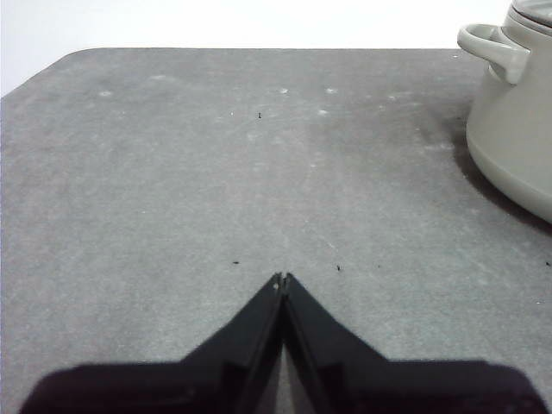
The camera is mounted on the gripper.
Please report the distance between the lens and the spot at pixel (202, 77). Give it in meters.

around 0.559 m

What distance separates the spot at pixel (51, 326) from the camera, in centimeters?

around 22.8 cm

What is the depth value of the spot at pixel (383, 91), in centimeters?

around 51.9 cm

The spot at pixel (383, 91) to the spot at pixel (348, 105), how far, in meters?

around 0.070 m

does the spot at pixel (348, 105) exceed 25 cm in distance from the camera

yes

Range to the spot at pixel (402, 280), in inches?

around 10.2 in

